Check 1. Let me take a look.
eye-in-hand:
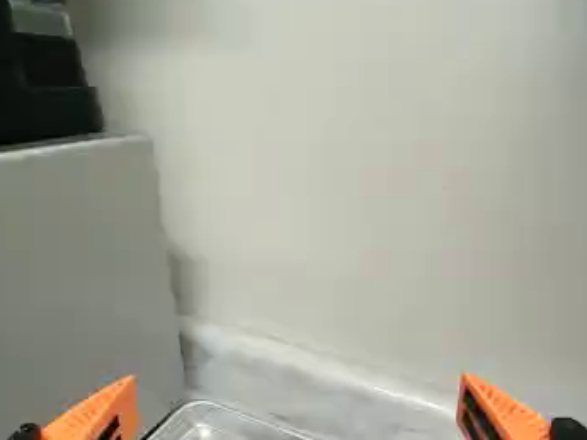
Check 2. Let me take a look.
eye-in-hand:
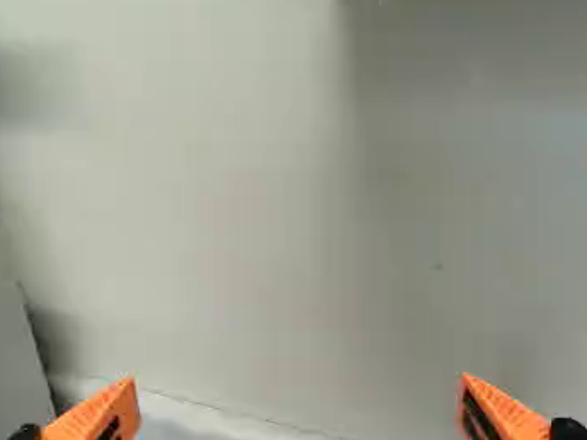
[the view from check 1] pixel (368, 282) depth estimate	38cm
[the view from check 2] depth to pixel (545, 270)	30cm
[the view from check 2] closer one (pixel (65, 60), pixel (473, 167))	pixel (473, 167)
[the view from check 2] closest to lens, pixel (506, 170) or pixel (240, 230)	pixel (506, 170)
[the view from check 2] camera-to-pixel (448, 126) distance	30cm
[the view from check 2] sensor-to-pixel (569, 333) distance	30cm
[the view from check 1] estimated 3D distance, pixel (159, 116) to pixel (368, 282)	27cm
